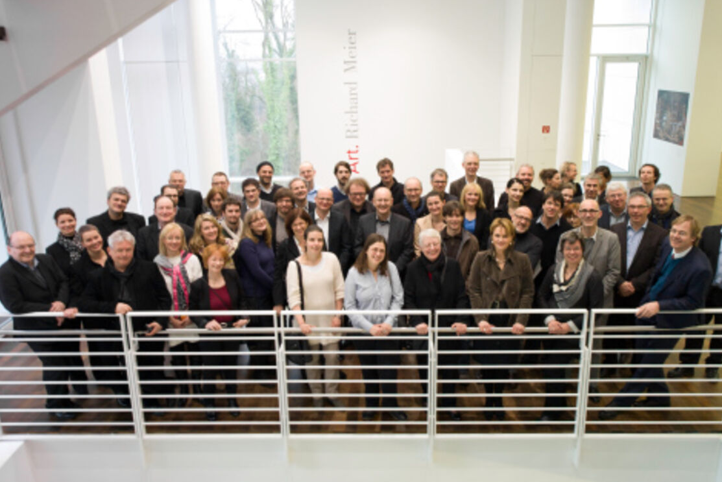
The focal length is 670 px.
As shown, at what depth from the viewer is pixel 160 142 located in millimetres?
8659

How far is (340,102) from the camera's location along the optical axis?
1018 centimetres

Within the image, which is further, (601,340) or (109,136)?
(109,136)

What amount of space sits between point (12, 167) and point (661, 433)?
20.0ft

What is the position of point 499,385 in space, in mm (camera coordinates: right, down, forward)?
(946, 981, 4556)

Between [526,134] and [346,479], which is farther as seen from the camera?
[526,134]

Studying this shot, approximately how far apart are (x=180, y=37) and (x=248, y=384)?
576cm

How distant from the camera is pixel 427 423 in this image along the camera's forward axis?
427cm

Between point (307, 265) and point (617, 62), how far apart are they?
10.1 m

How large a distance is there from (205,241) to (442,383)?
1.93m

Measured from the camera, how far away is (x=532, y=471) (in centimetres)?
427

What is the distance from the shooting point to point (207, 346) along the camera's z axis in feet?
15.1

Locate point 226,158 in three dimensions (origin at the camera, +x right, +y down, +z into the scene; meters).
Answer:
(-2.24, -1.37, 11.28)

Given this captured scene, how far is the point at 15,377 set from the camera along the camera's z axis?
207 inches

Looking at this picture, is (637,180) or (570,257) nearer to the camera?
(570,257)

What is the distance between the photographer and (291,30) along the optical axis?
10.8m

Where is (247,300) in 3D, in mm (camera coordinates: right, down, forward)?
(-796, 419, 4724)

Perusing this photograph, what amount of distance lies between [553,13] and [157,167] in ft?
18.1

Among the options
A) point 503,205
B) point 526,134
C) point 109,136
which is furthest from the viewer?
point 526,134

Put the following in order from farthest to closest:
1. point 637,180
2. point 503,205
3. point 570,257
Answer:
point 637,180 > point 503,205 > point 570,257

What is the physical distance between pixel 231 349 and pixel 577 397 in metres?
2.31

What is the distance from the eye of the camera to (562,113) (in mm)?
9227

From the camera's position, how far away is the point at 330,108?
1020cm
